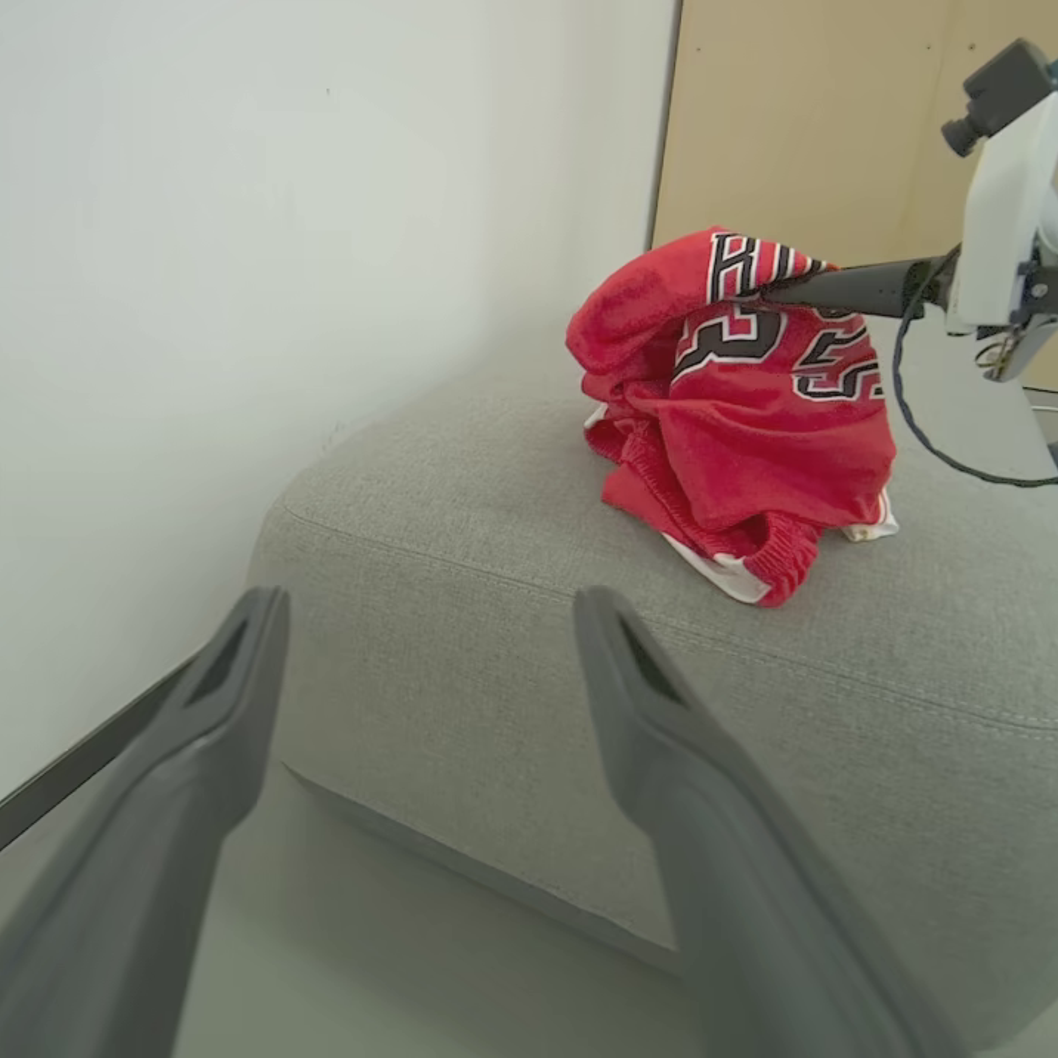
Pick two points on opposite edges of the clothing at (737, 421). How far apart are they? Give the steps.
True span: about 20.4 cm
Edge pixels: (685, 237), (788, 599)
Span in pixels = sqrt((788 - 685)^2 + (599 - 237)^2) = 376 px
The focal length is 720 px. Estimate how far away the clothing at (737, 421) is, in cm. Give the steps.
Depth = focal length * true span / span in pixels = 720 * 20.4 / 376 = 39.1 cm
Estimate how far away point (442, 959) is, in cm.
57.9
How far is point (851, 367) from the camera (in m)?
0.383
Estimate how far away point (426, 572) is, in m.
0.472
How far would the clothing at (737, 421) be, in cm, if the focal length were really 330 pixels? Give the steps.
Depth = focal length * true span / span in pixels = 330 * 20.4 / 376 = 17.9 cm
